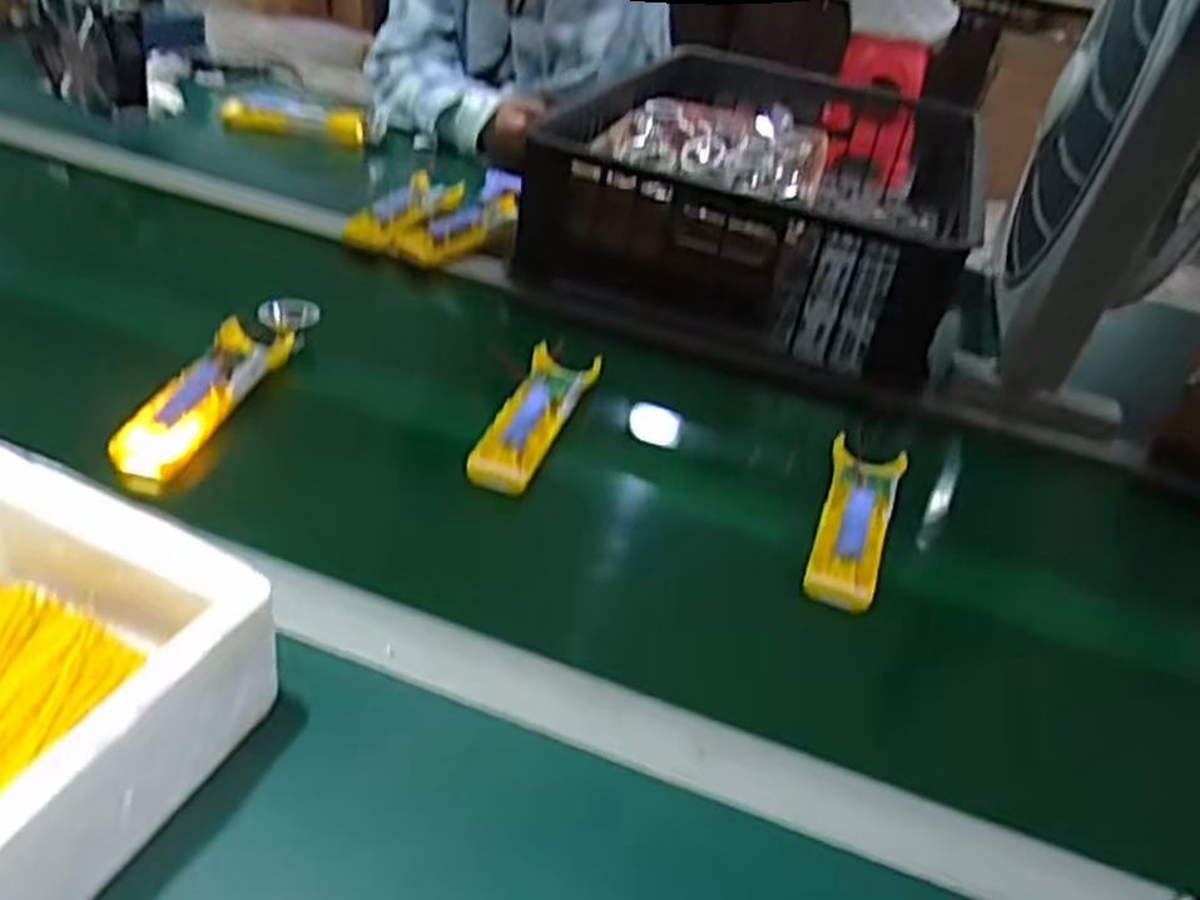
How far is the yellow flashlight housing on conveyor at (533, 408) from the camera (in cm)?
69.8
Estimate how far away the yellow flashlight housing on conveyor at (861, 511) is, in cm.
65.2
